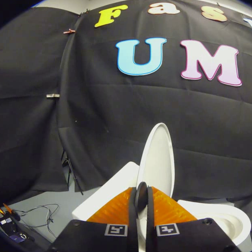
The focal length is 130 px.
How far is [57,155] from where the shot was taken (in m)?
1.09

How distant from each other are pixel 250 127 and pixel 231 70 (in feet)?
1.45

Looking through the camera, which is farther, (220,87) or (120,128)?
(120,128)

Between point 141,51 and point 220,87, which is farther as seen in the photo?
point 141,51

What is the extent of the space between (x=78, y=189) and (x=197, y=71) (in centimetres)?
172.5

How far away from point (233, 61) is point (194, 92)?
1.287 ft

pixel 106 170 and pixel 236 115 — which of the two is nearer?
pixel 236 115

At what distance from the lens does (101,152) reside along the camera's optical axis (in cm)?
117.2

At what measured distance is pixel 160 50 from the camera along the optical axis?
2.237 ft

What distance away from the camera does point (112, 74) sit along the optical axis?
867mm

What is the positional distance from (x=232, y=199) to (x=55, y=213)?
1.85 meters

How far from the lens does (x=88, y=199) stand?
13.33 inches

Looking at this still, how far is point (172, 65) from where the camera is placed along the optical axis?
0.69 meters

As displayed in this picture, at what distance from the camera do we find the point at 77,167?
1202 mm

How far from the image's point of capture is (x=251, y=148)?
578 mm

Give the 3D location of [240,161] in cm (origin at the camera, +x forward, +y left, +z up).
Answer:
(63.9, -82.5, -28.5)

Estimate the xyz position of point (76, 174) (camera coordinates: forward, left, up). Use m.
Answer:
(1.255, 0.551, -0.580)
